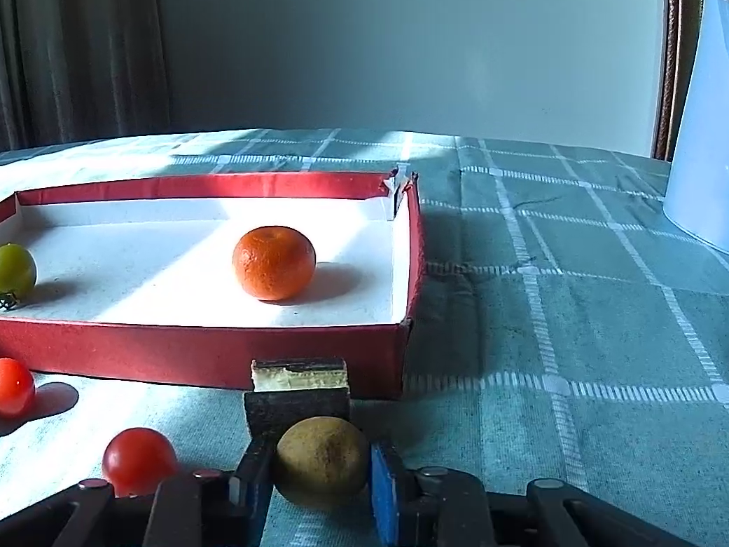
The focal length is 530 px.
Prompt: Tell me if the orange would slide into a 3 centimetres opening without touching the sides.
Response: no

Prompt: Find the distance between the red tomato located at (140, 458) and the red box located at (136, 296). [centimetres]
Response: Roughly 14.6 centimetres.

Prompt: Quick one: depth of the red tomato located at (140, 458) (centimetres)?
Response: Close to 16.2 centimetres.

